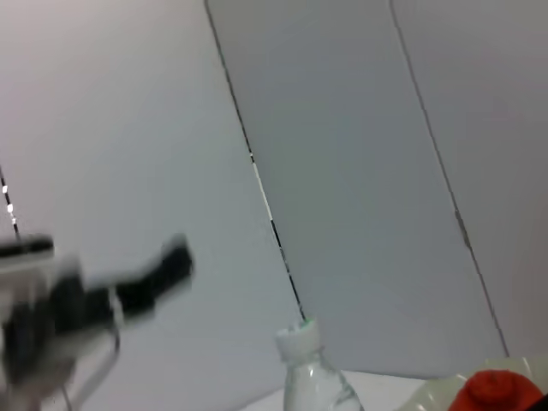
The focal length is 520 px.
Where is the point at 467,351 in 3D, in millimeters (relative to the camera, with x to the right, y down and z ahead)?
(234, 180, 649)

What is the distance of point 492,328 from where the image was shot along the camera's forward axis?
60.9cm

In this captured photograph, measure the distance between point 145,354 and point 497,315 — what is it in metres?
0.522

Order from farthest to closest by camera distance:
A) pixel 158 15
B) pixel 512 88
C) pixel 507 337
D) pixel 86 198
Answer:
pixel 158 15, pixel 86 198, pixel 507 337, pixel 512 88

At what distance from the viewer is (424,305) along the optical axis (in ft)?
2.270

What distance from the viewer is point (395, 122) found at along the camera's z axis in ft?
2.160

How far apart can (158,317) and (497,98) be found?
591mm

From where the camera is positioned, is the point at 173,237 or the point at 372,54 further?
the point at 173,237

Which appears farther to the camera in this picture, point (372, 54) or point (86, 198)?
point (86, 198)

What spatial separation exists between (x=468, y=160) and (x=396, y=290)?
0.231 m

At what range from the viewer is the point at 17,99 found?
802mm

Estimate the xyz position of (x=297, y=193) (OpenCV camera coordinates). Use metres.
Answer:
(0.030, -0.022, 0.874)

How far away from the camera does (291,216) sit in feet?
2.977

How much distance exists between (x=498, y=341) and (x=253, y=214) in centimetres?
47.4

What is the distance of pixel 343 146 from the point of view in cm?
75.1

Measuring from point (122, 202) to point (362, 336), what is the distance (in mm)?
440

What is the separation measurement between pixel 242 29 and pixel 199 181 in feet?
0.895

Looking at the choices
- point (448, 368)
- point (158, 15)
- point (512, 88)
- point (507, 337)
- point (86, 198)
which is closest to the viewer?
point (512, 88)

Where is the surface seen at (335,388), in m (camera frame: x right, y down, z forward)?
(0.039, 0.129, 0.371)

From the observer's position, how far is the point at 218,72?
0.964 meters

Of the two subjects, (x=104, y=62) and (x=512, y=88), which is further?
(x=104, y=62)

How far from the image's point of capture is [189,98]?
92.9cm

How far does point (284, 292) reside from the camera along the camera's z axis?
943 mm
